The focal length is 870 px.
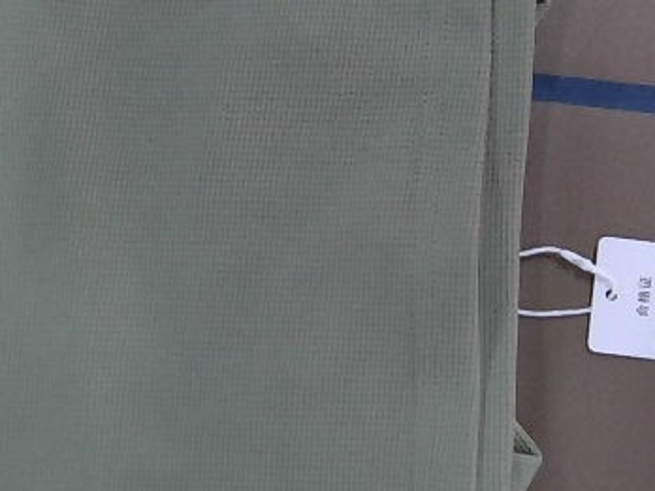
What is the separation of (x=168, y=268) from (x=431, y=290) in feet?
0.308

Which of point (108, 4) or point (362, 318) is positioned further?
point (108, 4)

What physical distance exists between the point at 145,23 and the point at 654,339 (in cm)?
21.3

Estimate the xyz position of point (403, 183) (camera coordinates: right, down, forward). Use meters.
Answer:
(0.027, -0.022, 0.302)

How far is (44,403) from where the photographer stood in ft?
1.031

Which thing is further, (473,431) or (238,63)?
(238,63)

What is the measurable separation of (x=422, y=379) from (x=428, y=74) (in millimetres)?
106

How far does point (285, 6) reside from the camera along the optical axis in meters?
0.315

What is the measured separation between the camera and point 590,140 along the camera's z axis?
0.303m

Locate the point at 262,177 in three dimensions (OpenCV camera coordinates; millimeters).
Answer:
(-23, -24, 310)

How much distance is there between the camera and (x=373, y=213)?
11.88 inches

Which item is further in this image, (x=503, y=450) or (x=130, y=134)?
(x=130, y=134)

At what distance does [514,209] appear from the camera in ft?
0.976

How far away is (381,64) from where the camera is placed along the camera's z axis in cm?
30.9

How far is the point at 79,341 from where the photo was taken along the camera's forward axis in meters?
0.314

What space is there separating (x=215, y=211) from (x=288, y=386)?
67mm

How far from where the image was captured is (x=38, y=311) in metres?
0.317

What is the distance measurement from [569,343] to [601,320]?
0.013 meters

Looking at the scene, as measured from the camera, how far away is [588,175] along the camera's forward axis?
0.992ft

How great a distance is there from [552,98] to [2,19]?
7.99 inches

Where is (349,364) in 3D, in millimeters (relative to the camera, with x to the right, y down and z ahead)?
(8, 41, 300)
